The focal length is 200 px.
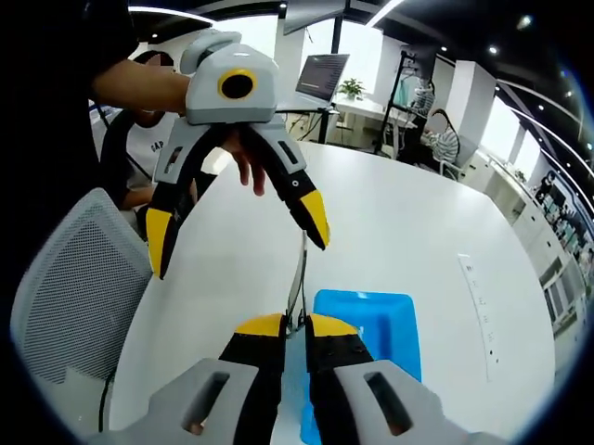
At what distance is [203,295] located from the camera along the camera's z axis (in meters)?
0.230

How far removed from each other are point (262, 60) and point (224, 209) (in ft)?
0.951

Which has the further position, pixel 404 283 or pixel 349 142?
pixel 349 142

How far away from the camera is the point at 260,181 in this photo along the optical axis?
217 mm

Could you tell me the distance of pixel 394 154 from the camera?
76.03 inches

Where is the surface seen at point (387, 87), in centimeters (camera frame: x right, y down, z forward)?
(178.7, -278.8, 289.8)

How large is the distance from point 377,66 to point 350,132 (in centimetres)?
191.0

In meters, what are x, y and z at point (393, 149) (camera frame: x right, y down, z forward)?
(1.103, -0.896, 1.969)

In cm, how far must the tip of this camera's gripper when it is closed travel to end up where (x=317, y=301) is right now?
7.3

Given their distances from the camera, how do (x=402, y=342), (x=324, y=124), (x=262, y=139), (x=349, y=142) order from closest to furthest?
(x=262, y=139), (x=402, y=342), (x=324, y=124), (x=349, y=142)

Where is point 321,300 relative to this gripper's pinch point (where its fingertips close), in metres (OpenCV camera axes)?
(0.021, 0.017, 0.070)

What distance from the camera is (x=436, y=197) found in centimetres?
50.4

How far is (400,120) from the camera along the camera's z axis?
1.606m

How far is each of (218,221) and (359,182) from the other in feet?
1.170

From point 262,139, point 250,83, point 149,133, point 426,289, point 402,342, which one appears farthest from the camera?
point 149,133

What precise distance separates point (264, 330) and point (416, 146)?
2422 mm

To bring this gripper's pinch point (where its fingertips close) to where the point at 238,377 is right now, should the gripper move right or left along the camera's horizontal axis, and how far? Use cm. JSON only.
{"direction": "left", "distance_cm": 2.3}

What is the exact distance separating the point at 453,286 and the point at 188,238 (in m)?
0.488

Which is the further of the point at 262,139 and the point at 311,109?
the point at 311,109

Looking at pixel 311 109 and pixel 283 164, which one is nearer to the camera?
pixel 283 164

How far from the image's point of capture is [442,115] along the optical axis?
4.586 feet

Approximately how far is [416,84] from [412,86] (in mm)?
72

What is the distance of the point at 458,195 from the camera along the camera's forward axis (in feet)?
1.824

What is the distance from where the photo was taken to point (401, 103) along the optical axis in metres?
1.307

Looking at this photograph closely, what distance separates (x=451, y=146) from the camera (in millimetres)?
1452

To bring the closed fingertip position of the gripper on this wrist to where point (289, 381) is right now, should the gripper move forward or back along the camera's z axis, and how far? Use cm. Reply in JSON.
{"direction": "forward", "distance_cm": 4.2}

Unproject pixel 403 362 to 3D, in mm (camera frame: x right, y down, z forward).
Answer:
(122, 158, 164)
